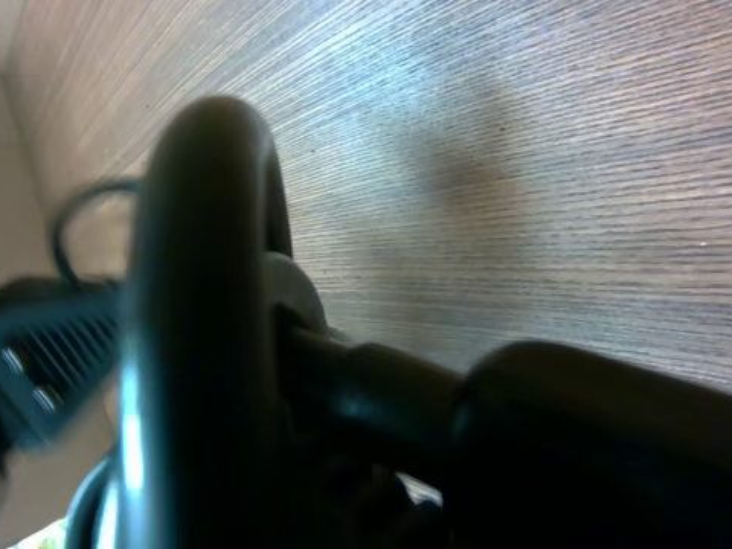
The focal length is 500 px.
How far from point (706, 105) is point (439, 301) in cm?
13.4

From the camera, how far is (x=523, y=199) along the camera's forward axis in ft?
0.693

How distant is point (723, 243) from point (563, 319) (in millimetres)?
63

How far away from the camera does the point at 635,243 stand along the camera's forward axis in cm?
18.7

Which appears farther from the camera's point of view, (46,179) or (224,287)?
(46,179)

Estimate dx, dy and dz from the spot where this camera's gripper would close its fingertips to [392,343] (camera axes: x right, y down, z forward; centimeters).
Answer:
(2.5, 0.6, 19.6)

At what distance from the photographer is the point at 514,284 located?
0.225 m

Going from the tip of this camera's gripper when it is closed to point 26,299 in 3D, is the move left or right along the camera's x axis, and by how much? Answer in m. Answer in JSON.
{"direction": "left", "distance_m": 0.128}

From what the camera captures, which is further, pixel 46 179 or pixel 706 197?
pixel 46 179

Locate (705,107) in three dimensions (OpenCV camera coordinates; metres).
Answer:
(0.105, -0.052, 0.163)

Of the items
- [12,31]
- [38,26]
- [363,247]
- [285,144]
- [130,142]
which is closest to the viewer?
[363,247]

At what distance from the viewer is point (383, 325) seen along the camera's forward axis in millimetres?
291

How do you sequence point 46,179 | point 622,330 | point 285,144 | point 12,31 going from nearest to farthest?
1. point 622,330
2. point 285,144
3. point 12,31
4. point 46,179

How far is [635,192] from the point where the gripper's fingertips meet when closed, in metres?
0.150

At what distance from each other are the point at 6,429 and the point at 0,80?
0.862 m

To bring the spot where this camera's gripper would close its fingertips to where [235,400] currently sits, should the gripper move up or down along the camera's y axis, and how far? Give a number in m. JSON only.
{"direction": "up", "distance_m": 0.022}

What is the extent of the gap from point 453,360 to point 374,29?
6.66 inches

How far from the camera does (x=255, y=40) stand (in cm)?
29.9

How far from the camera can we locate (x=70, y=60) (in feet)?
1.741

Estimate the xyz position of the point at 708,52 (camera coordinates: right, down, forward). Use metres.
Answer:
(0.103, -0.067, 0.159)

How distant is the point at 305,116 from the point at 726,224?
20.7 cm

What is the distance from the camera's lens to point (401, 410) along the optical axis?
62 mm

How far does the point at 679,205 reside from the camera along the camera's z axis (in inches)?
6.90

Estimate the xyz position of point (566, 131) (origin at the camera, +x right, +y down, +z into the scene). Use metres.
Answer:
(0.075, -0.053, 0.193)

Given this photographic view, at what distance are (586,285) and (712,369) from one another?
49 millimetres

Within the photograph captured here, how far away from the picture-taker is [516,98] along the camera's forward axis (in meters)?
0.201

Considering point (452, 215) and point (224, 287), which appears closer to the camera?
point (224, 287)
